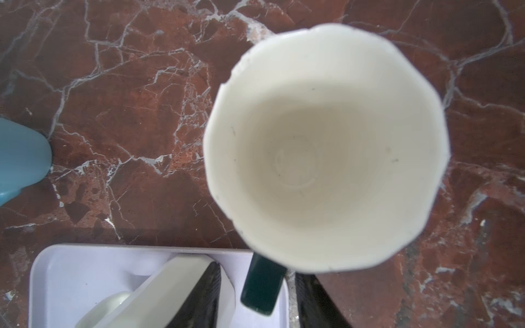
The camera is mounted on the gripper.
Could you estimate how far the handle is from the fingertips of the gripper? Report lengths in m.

0.013 m

